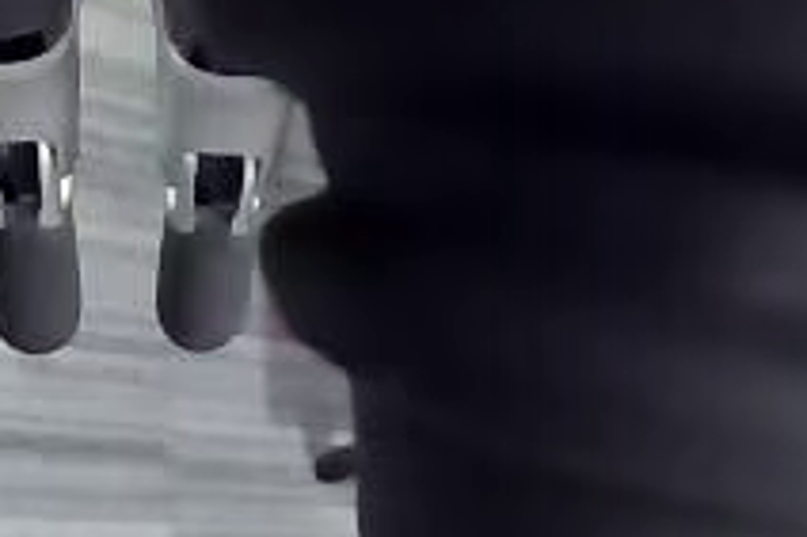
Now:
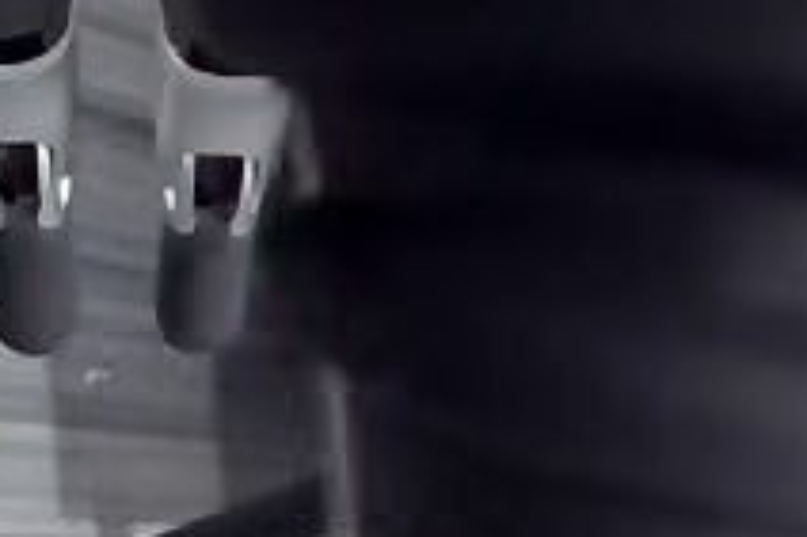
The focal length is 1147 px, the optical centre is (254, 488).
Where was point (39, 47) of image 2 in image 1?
on the gripper
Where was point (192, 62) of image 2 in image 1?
on the gripper
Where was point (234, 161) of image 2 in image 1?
on the gripper
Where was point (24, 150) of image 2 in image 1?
on the gripper
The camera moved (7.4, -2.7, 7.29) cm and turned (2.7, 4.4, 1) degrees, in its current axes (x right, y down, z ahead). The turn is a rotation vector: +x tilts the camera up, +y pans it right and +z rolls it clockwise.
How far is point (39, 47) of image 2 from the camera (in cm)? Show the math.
In image 1: it moves with the camera, so can't triangulate
Estimated depth ≈ 12.9 cm
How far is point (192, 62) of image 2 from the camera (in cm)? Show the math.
In image 1: it moves with the camera, so can't triangulate
Estimated depth ≈ 12.9 cm
